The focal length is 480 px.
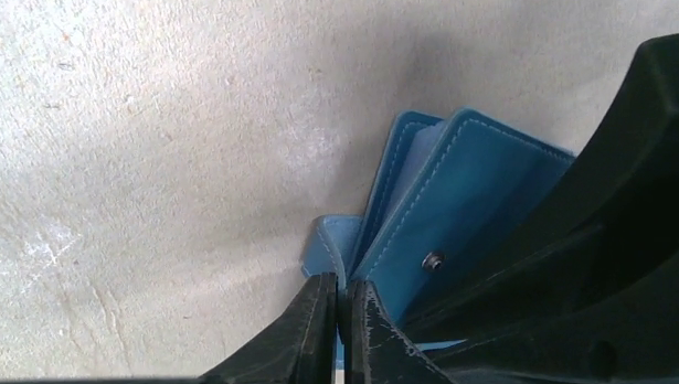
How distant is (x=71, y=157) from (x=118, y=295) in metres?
0.048

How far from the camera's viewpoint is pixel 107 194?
144 millimetres

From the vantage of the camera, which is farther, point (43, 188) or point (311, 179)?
point (311, 179)

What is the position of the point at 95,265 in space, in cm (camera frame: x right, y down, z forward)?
(-7.6, 2.3, 15.1)

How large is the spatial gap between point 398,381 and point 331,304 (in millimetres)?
59

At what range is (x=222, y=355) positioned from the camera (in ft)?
0.591

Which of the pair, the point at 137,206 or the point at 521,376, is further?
the point at 137,206

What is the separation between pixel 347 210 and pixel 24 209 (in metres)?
0.097

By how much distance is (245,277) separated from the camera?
16.9 cm

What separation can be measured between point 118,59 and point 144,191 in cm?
3.9

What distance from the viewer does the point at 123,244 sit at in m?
0.151

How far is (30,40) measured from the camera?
12.3 cm

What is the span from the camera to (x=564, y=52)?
0.561ft

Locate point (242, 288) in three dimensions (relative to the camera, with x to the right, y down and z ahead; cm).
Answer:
(-3.4, 3.4, 17.1)

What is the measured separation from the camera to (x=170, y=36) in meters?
0.132

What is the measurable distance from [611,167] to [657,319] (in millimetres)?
34

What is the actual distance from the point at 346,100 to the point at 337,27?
23mm

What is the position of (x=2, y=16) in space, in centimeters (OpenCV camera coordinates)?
(-8.0, -4.2, 11.9)

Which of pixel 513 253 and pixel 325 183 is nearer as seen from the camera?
pixel 513 253

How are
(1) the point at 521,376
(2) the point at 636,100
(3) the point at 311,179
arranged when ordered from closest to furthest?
(2) the point at 636,100, (1) the point at 521,376, (3) the point at 311,179

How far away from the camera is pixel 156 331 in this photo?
0.167 metres

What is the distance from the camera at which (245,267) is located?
6.60 inches

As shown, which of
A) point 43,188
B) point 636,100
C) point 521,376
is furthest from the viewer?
point 43,188
